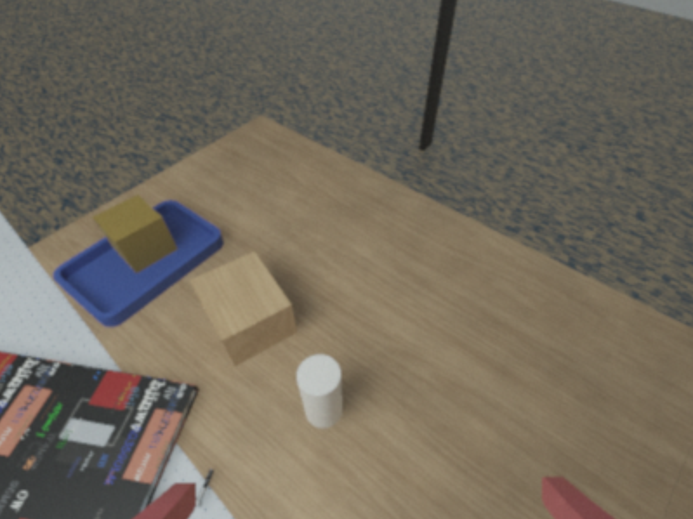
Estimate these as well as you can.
The TCP, moving up or down in the tool frame to center on the block @ (136, 233), needs to go 10.1 cm up.
Centering the claw on the block @ (245, 308) means moving it 9.6 cm left and 3.8 cm up.
The book @ (39, 460) lies ahead of the gripper tips, along the gripper axis, by 15.4 cm.
In the eye-in-hand camera, the up/down gap between the gripper's aim and the tray @ (129, 289) is 5.0 cm up.
Counting only the direction the gripper points, the tray @ (129, 289) is ahead of the jaw tips by 25.7 cm.
The alignment correction needed for the spot at pixel (49, 346) in the tool frame is 27.0 cm left and 0.3 cm up.
To grasp the cylinder @ (320, 391), the jaws have to slide left.
